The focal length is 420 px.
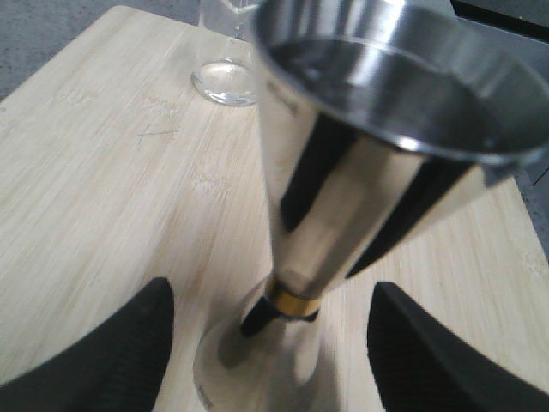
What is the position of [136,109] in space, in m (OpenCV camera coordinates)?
(-0.075, -0.043, 0.229)

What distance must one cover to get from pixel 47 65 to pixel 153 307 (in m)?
0.19

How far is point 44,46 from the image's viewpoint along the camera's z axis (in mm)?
265

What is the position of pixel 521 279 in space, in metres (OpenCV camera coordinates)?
(0.121, 0.044, 0.209)

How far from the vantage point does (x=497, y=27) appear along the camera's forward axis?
77.3cm

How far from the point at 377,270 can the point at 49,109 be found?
17.2cm

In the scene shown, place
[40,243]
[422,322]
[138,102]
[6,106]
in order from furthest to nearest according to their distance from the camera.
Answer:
[138,102] > [6,106] > [40,243] > [422,322]

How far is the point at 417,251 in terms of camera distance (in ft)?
0.67

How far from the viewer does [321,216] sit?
6.8cm

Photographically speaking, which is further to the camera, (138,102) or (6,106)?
(138,102)

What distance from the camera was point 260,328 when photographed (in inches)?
4.43

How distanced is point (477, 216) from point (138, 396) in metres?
0.20

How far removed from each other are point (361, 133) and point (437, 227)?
0.19 metres

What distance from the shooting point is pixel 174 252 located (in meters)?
0.16

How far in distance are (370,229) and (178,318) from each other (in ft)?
0.31

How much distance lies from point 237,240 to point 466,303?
0.347 ft

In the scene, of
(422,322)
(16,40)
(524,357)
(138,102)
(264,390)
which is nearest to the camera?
(422,322)

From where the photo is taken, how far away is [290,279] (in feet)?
0.31

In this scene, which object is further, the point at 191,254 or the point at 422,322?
the point at 191,254

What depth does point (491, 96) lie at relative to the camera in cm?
7.7

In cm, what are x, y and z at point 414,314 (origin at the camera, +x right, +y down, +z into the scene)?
(3.1, 2.8, 9.5)

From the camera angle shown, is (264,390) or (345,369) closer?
(264,390)

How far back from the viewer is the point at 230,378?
4.77 inches
